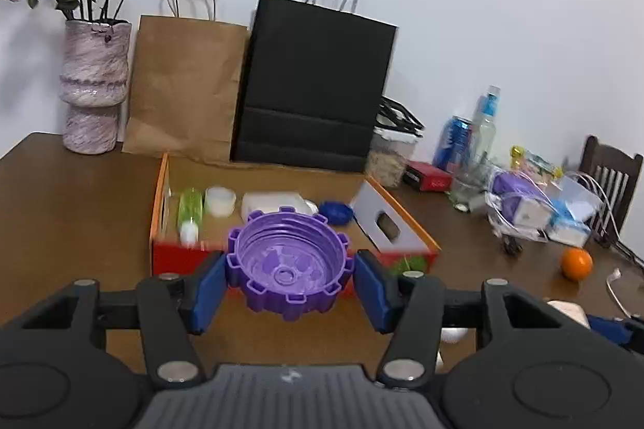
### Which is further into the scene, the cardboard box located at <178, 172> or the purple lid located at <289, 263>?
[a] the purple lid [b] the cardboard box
[b]

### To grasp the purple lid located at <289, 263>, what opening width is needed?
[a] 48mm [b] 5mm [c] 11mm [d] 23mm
[a]

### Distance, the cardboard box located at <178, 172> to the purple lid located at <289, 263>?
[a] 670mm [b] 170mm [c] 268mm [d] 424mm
[d]

